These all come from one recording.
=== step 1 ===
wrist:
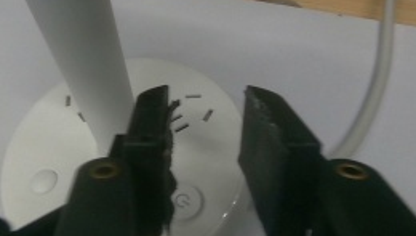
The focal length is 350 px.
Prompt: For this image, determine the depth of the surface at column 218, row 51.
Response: Roughly 23.7 centimeters

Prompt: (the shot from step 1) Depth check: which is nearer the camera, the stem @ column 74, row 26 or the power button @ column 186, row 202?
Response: The stem

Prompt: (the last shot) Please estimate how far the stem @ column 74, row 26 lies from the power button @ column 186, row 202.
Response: Roughly 8.3 centimeters

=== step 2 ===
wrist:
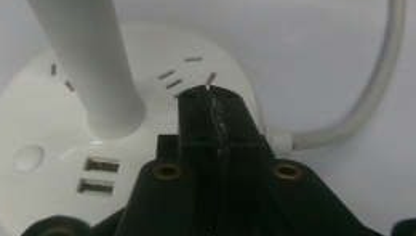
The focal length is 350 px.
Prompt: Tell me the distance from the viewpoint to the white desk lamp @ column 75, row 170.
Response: Roughly 12.7 centimeters

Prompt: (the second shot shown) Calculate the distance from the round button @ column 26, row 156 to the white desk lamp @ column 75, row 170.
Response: Roughly 2.2 centimeters

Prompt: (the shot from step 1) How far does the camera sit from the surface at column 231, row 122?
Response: Roughly 16.7 centimeters

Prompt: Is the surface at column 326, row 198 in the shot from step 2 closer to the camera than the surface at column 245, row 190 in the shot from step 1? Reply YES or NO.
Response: YES

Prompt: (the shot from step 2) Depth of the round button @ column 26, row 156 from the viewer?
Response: Roughly 13.1 centimeters

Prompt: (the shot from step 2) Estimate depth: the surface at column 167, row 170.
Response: Roughly 7.5 centimeters

